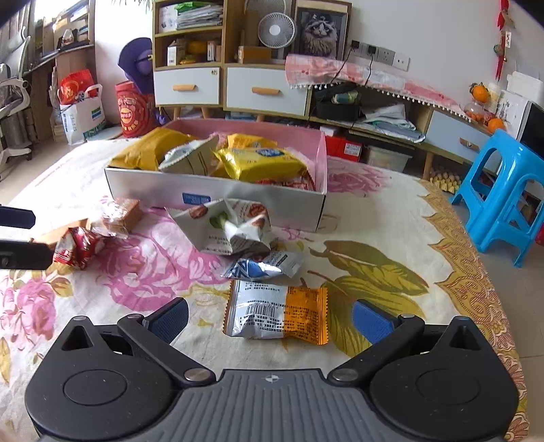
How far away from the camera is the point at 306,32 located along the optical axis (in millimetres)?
928

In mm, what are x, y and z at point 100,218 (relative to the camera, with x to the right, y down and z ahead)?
(-205, -26, 247)

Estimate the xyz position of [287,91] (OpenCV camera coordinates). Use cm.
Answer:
(5.8, -64.0, 95.1)

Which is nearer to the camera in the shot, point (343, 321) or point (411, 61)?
point (343, 321)

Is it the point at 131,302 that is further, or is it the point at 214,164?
the point at 214,164

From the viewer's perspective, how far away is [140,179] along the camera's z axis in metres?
0.244

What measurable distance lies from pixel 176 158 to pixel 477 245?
1.053 metres

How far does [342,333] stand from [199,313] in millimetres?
108

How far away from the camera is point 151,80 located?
3.434ft

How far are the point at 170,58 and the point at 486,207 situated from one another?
154.0 cm

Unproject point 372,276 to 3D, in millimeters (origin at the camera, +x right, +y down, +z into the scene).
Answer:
(91, 33, 218)

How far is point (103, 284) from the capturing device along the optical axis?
187 mm

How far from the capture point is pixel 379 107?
976mm

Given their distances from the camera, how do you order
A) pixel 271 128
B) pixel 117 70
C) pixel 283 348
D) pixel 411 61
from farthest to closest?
pixel 117 70 → pixel 411 61 → pixel 271 128 → pixel 283 348

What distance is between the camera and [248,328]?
16.4 cm

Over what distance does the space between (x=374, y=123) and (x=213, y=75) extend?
752 mm

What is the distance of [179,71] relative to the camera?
94.3 centimetres

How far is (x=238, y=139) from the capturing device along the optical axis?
0.315m

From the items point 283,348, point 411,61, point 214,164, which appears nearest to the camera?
point 283,348

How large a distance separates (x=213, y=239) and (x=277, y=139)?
256 millimetres

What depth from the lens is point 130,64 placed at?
36.63 inches

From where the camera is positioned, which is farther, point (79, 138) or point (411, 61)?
point (79, 138)

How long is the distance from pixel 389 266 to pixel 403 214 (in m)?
0.107
